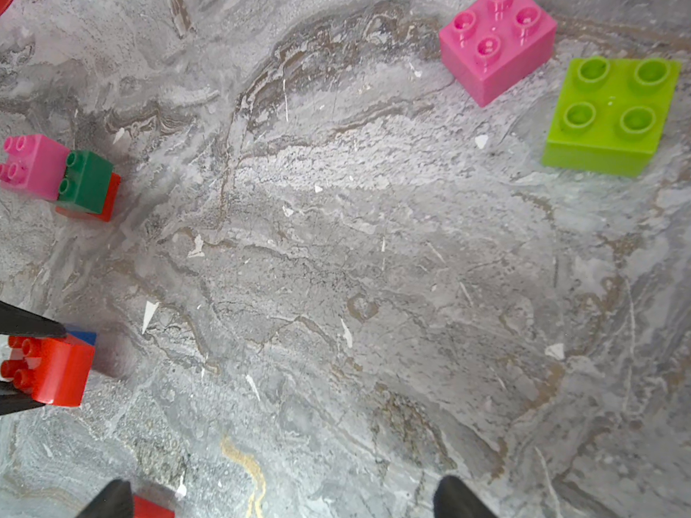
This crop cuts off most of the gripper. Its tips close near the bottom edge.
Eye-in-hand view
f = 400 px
**Question:** how should the end effector move to reach the pink brick near (x=497, y=43), relative to itself
Measure in cm.
**Answer:** right by 8.3 / up by 9.4 / forward by 12.0

**Question:** How distant is the lime brick near (x=616, y=97) from the gripper fingertips? Measure in cm.
**Answer:** 16.6

